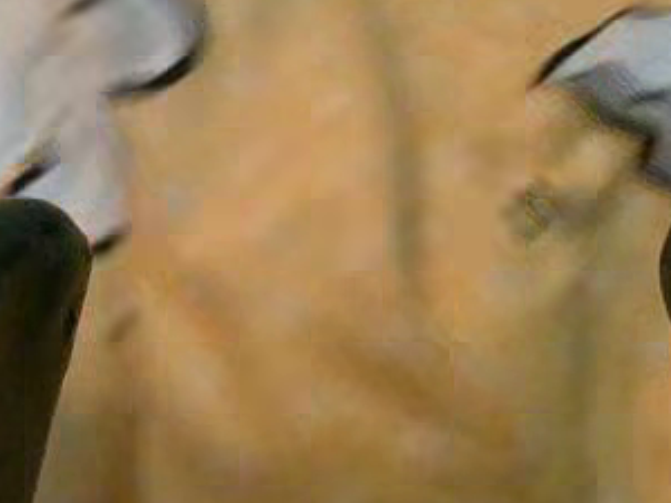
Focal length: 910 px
- What is the true 3D distance from the spot at (x=128, y=492) to the spot at (x=215, y=421) in millimetres? Number only.
= 39
- Tell me the distance from the viewpoint to the spot at (x=184, y=166). Report lengths in millimetres. Number only.
= 264
- the spot at (x=609, y=65) further than 170 millimetres from cam
= Yes.
- Calculate the distance from the spot at (x=602, y=173) to the spot at (x=347, y=155). Report lengths in millimetres. Number only.
= 89
